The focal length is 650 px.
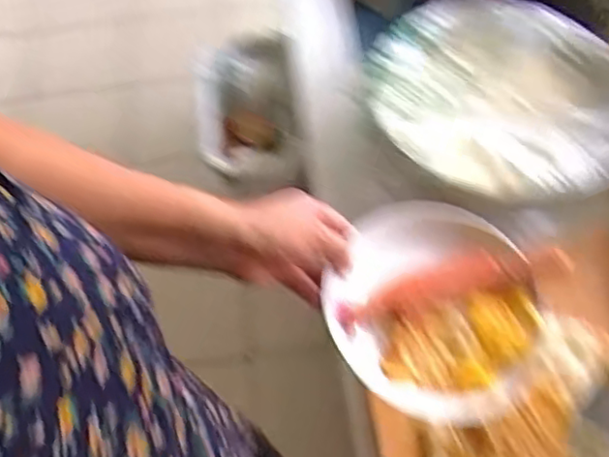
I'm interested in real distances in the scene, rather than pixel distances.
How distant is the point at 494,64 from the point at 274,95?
311 mm

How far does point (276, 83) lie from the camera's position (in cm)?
91.5

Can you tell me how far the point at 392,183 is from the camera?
27.55 inches

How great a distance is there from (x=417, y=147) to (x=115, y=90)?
1210 millimetres

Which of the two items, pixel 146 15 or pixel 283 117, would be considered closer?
pixel 283 117

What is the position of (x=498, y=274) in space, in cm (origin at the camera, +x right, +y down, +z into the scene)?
(15.8, 3.8, 52.7)

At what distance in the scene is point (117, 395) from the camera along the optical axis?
0.278 meters

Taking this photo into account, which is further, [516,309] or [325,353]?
[325,353]

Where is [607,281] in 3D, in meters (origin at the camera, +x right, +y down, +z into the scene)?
(0.325, 0.057, 0.693)

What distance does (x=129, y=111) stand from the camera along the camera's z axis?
167.5 cm

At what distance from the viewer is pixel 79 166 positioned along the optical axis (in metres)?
0.466

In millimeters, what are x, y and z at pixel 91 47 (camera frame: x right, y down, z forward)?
(-537, -456, 1629)

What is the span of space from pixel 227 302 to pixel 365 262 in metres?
0.761

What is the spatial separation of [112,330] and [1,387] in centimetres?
6.4

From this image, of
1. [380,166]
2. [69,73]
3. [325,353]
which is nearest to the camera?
[380,166]

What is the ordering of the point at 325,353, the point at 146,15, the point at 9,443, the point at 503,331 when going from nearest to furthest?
the point at 9,443 < the point at 503,331 < the point at 325,353 < the point at 146,15

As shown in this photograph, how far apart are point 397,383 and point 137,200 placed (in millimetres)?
244

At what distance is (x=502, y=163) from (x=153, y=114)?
1.196 meters

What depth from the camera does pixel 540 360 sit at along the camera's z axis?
0.603 m

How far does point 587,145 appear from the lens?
0.661 metres

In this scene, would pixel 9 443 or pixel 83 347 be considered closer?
pixel 9 443

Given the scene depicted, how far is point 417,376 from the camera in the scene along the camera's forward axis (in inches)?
19.97

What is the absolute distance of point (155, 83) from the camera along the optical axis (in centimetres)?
160.4
